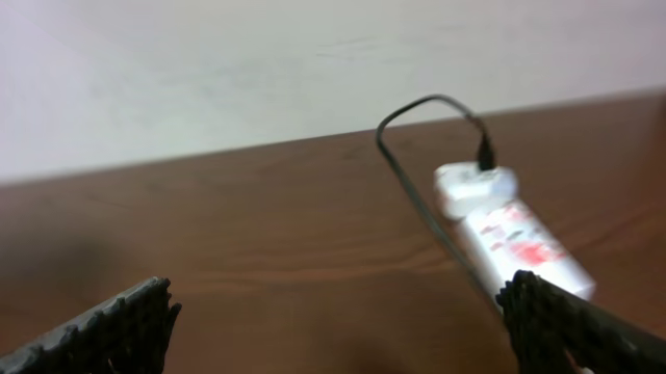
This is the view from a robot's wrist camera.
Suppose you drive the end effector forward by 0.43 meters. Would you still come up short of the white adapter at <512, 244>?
no

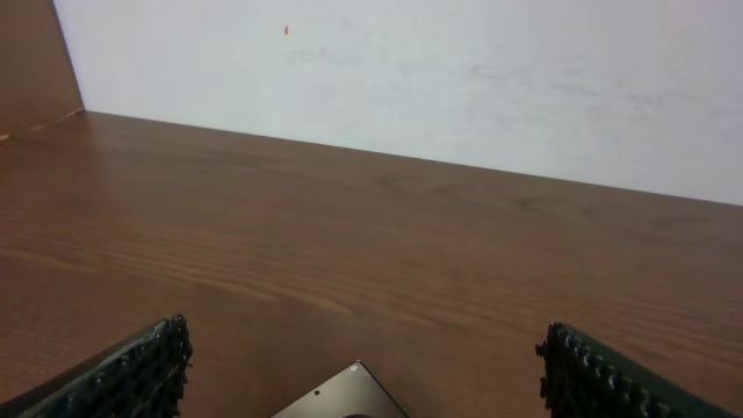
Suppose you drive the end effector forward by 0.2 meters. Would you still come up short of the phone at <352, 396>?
no

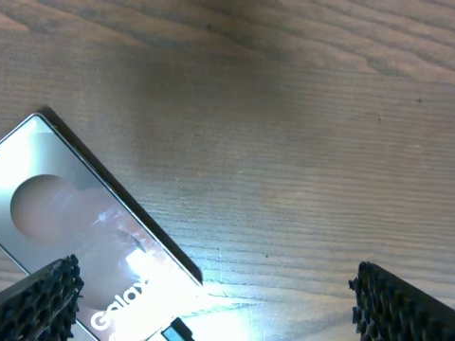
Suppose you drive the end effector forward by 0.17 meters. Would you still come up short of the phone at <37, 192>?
no

